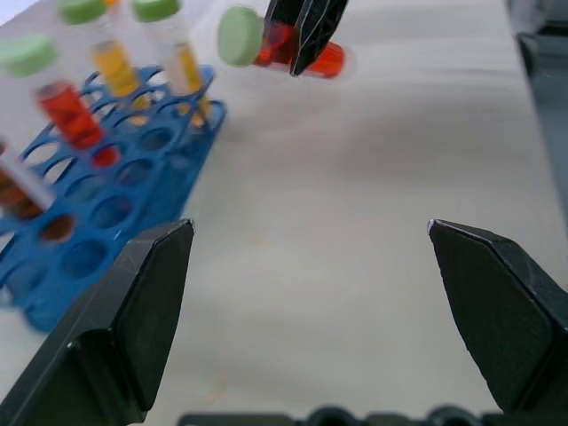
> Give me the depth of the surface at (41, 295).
8.0 in
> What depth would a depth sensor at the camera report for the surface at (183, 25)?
10.2 in
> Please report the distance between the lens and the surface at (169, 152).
10.1 in
